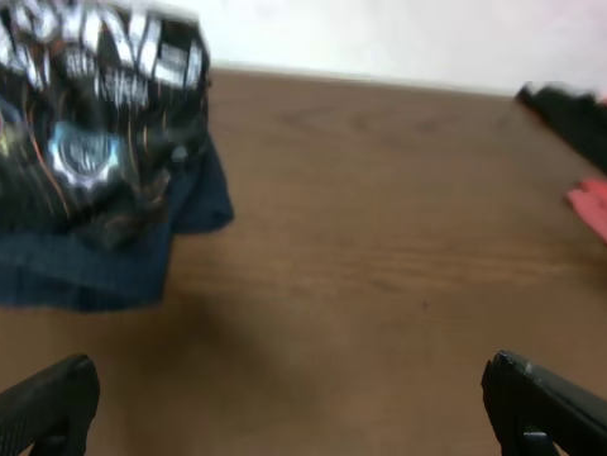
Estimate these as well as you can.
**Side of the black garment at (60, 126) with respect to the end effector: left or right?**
left

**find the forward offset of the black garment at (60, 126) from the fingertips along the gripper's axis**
0.215m

